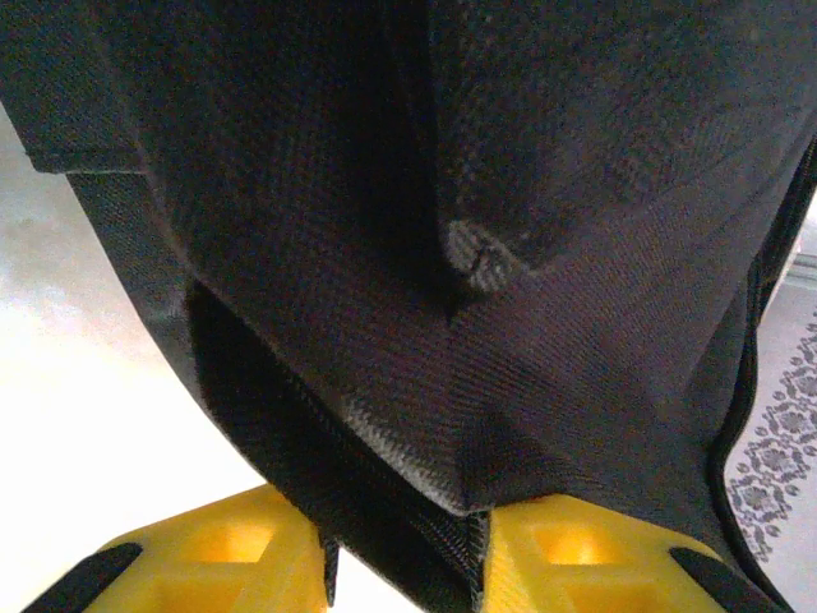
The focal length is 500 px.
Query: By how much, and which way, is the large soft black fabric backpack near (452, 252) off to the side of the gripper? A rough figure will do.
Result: 7 mm to the right
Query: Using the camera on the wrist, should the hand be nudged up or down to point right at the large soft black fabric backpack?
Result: up
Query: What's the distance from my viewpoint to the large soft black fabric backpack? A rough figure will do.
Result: 72 mm
